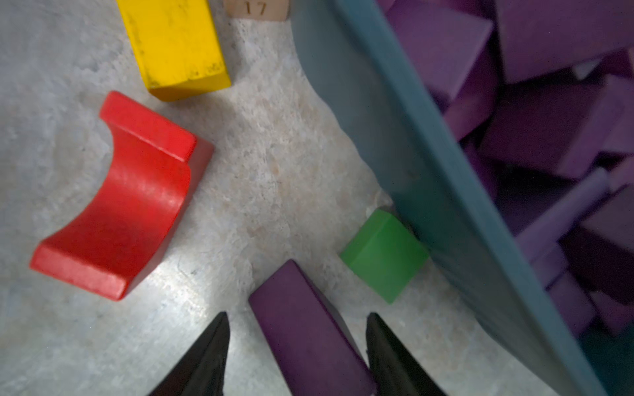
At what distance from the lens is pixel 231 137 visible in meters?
0.086

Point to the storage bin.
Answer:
(395, 137)

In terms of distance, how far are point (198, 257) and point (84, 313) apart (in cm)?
4.6

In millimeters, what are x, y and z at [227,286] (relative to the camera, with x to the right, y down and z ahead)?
(-31, 34, 92)

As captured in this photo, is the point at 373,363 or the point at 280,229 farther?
the point at 280,229

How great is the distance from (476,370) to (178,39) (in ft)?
0.633

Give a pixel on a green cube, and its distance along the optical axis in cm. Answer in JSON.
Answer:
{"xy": [384, 255], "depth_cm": 9.1}

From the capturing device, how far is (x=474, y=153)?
0.290ft

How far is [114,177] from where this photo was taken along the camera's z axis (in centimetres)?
7.3

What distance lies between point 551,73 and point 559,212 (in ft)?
0.134

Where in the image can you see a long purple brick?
(301,326)

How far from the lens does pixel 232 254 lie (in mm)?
91

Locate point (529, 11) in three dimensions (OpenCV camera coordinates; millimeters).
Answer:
(67, -51, 65)

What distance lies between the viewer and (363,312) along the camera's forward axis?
0.336 ft

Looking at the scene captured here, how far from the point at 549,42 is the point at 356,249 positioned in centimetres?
8.4

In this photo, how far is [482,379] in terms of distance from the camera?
0.122m

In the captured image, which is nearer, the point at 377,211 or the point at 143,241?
the point at 143,241

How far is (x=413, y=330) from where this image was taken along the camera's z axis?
0.359 ft

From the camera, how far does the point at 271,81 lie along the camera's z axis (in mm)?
86
